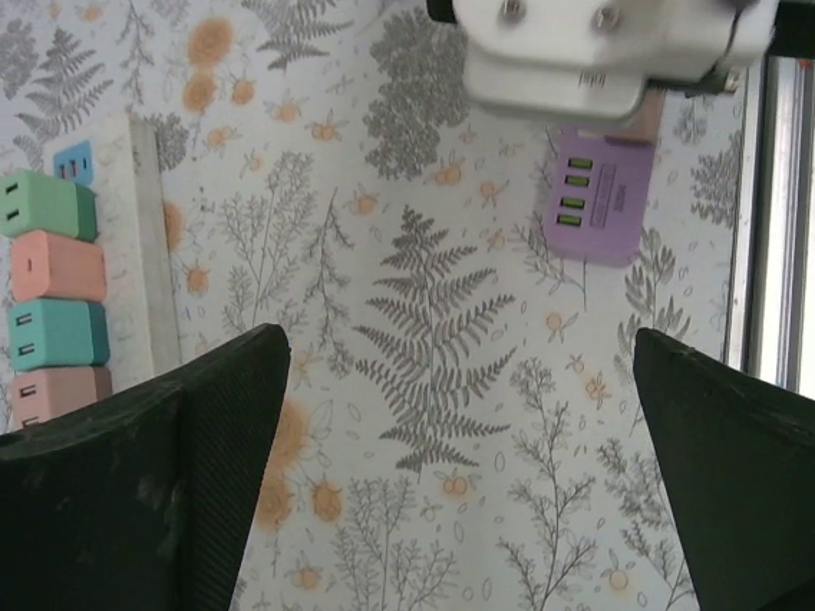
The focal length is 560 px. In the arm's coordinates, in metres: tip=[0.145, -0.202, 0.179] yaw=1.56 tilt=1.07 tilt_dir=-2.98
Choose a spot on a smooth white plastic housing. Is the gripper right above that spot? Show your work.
Smooth white plastic housing: pixel (603, 9)
Spot straight below the gripper: (551, 353)
Offset right in the image: about 0.041 m
Offset up in the image: about 0.066 m
Image right, in the arm's axes = (cos(yaw), sin(yaw)) = (cos(1.56), sin(1.56)) = (0.011, 1.000)
Image up, in the arm's axes = (-sin(yaw), cos(yaw)) = (-1.000, 0.011)
Move = offset right * image right + offset up * image up = 0.041 * (0.011, 1.000) + 0.066 * (-1.000, 0.011) = (-0.066, 0.042) m
Goal = tip + move = (0.145, -0.202) + (-0.066, 0.042) = (0.079, -0.160) m
Distance to move = sqrt((-0.066)^2 + 0.042^2) = 0.078 m
Lined up (within 0.02 m)? 0.078 >= 0.02, so no
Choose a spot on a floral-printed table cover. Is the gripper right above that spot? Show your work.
Floral-printed table cover: pixel (416, 281)
Spot straight below the gripper: (551, 353)
Offset right in the image: about -0.080 m
Offset up in the image: about 0.044 m
Image right, in the arm's axes = (cos(yaw), sin(yaw)) = (cos(1.56), sin(1.56)) = (0.011, 1.000)
Image up, in the arm's axes = (-sin(yaw), cos(yaw)) = (-1.000, 0.011)
Move = offset right * image right + offset up * image up = -0.080 * (0.011, 1.000) + 0.044 * (-1.000, 0.011) = (-0.045, -0.080) m
Goal = tip + move = (0.145, -0.202) + (-0.045, -0.080) = (0.100, -0.282) m
Distance to move = sqrt((-0.045)^2 + (-0.080)^2) = 0.092 m
Lined up (within 0.02 m)? 0.092 >= 0.02, so no
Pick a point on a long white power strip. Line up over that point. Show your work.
Long white power strip: pixel (141, 253)
Spot straight below the gripper: (551, 353)
Offset right in the image: about -0.265 m
Offset up in the image: about 0.065 m
Image right, in the arm's axes = (cos(yaw), sin(yaw)) = (cos(1.56), sin(1.56)) = (0.011, 1.000)
Image up, in the arm's axes = (-sin(yaw), cos(yaw)) = (-1.000, 0.011)
Move = offset right * image right + offset up * image up = -0.265 * (0.011, 1.000) + 0.065 * (-1.000, 0.011) = (-0.068, -0.264) m
Goal = tip + move = (0.145, -0.202) + (-0.068, -0.264) = (0.077, -0.466) m
Distance to move = sqrt((-0.068)^2 + (-0.264)^2) = 0.273 m
Already lined up (within 0.02 m)? 0.273 >= 0.02, so no
